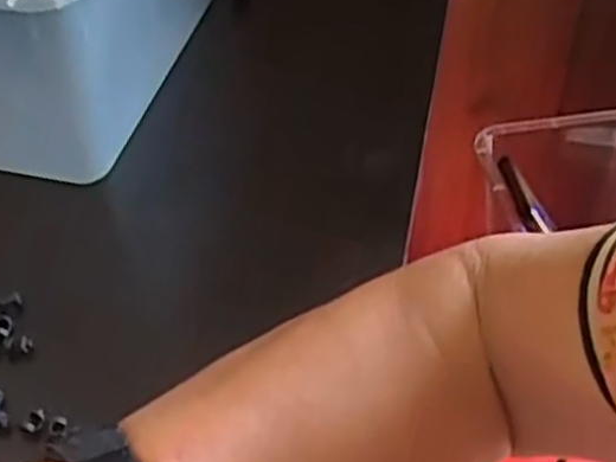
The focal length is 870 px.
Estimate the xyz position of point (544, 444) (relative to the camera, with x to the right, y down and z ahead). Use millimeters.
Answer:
(91, 84, 356)

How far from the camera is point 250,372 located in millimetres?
325

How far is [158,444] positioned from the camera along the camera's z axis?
0.973 ft

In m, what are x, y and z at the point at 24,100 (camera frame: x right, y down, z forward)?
(-0.152, -0.070, 0.447)

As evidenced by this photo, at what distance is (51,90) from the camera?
17.06 inches

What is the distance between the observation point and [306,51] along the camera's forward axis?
653 millimetres

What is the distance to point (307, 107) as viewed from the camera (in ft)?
2.18

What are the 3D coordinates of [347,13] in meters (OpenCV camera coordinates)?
(0.028, -0.161, 0.642)

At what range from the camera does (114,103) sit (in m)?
0.48

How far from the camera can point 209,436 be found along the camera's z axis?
0.990 feet

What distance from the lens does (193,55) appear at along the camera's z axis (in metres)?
0.62

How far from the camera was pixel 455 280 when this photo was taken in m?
0.34

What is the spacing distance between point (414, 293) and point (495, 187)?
1.192ft
